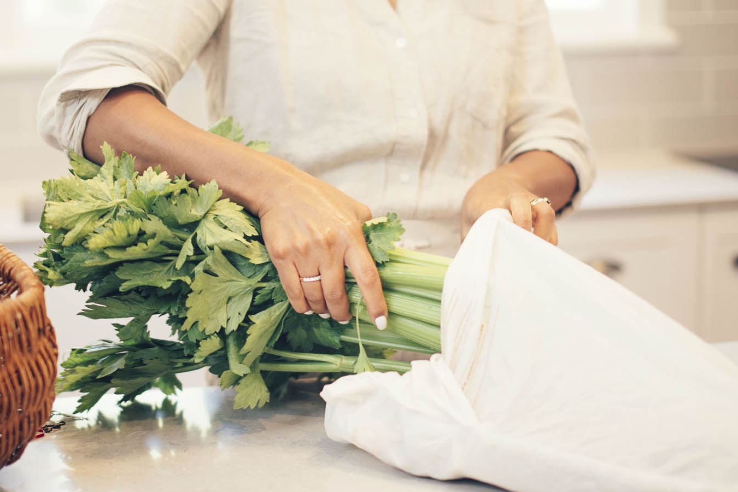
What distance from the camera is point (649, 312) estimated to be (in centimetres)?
68

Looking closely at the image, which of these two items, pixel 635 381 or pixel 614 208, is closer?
pixel 635 381

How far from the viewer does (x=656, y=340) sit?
2.14 feet

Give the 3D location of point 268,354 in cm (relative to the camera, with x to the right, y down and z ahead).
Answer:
(-10, 11, 89)

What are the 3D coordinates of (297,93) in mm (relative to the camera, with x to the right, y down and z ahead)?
(-89, -189, 1125)

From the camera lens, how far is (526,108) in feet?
4.28

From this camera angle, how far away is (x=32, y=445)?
803mm

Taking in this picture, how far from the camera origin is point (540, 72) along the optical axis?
4.28 feet

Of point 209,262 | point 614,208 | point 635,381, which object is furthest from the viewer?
point 614,208

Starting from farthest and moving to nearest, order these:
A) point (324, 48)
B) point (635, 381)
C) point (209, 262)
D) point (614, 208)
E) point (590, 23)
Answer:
point (590, 23)
point (614, 208)
point (324, 48)
point (209, 262)
point (635, 381)

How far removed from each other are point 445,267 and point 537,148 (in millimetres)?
483

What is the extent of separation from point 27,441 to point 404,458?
29 cm

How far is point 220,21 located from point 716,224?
49.9 inches

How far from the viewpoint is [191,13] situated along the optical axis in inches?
41.6

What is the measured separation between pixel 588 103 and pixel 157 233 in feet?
6.20

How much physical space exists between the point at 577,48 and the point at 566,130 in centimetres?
122

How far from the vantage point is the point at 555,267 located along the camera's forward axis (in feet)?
2.31

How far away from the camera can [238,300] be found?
817 millimetres

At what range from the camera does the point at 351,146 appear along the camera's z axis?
1.13 m

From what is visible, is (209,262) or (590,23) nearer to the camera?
(209,262)

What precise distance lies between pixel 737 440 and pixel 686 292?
1474 millimetres

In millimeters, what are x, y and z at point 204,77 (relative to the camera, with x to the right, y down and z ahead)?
(-217, -222, 1201)
